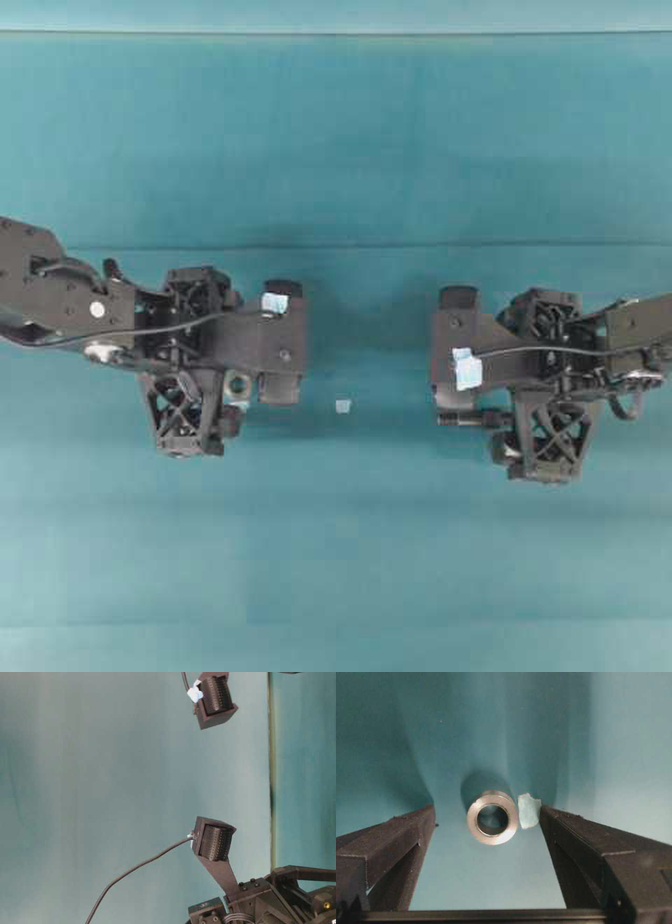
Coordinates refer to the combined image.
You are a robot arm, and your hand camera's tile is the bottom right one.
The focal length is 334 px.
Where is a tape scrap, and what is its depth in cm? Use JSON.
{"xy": [528, 810], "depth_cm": 16.5}
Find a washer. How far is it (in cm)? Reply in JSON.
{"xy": [492, 817], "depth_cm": 16.7}
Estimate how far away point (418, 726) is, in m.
0.154
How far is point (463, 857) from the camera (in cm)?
17.1
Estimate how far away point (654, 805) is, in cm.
16.4
